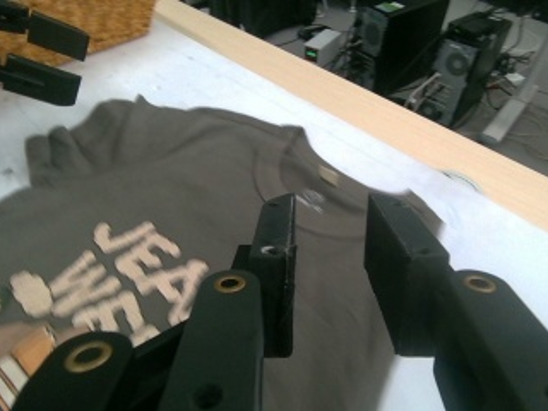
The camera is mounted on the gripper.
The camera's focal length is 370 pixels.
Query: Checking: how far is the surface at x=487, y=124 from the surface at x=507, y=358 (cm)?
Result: 165 centimetres.
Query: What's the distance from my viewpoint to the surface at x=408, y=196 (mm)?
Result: 275 millimetres.
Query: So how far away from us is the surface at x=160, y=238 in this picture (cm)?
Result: 26 centimetres.
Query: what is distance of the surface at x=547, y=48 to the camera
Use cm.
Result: 128 centimetres.
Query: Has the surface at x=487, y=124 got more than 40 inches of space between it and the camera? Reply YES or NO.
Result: YES.
